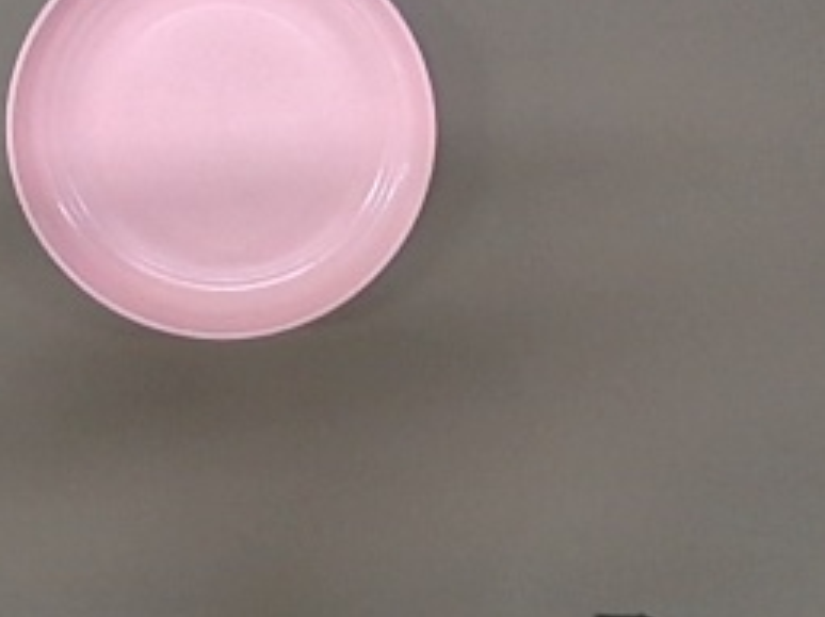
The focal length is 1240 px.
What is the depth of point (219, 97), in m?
0.589
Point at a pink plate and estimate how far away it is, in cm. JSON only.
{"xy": [222, 129], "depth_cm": 59.3}
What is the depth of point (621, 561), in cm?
65.6
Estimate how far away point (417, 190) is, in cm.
58.3
